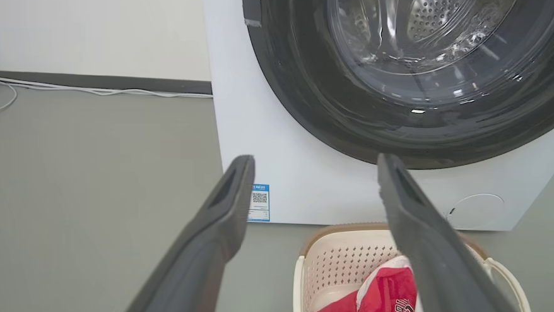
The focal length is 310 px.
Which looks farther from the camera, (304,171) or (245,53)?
(304,171)

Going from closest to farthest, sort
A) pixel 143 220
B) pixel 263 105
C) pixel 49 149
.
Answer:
1. pixel 263 105
2. pixel 143 220
3. pixel 49 149

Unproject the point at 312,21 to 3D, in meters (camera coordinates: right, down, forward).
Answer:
(0.042, -0.163, 0.355)

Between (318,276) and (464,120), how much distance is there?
336 millimetres

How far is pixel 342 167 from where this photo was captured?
0.519 metres

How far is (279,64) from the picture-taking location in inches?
14.78

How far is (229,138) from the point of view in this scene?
0.494 metres

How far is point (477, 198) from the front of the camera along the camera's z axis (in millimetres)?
548

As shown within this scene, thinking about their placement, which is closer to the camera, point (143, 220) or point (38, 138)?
point (143, 220)

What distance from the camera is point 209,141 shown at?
2.924 feet

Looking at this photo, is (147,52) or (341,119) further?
(147,52)

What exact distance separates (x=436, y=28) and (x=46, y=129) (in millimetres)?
1042

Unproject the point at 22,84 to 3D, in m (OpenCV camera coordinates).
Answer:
(-0.871, -0.246, 1.126)

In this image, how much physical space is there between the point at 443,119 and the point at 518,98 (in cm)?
10.2

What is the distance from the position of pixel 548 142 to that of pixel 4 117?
1.372m

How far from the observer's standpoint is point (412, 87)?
41.2 cm

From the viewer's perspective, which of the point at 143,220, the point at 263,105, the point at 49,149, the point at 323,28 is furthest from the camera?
the point at 49,149

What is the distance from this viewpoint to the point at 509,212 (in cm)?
57.0

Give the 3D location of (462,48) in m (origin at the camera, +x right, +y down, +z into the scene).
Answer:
(0.263, -0.152, 0.393)

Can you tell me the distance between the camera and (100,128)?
3.116ft

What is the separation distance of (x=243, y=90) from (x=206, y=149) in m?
0.462

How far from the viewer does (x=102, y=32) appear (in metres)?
0.996

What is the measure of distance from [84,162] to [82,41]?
443mm
